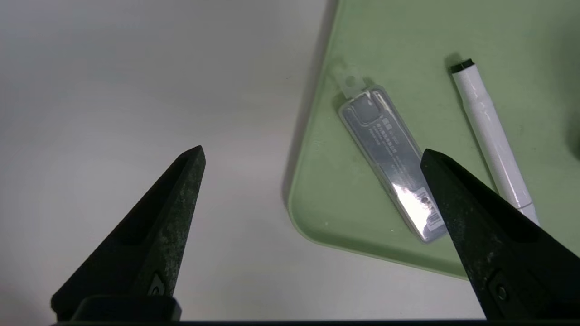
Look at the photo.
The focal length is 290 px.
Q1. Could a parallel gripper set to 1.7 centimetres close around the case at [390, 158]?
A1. no

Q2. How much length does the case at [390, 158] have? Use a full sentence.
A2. Taking its longest dimension, the case at [390, 158] measures about 13.1 centimetres.

